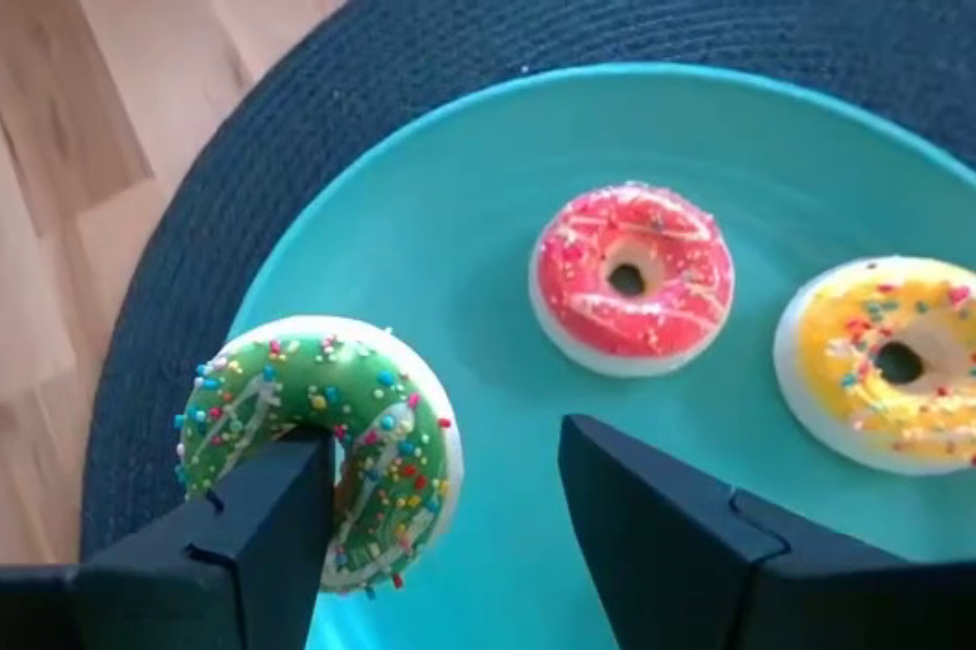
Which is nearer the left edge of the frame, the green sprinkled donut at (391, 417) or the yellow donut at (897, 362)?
the green sprinkled donut

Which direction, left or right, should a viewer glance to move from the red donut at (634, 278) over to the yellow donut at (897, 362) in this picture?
right

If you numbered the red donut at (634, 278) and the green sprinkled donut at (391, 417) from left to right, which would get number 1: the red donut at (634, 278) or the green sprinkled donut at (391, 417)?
the green sprinkled donut

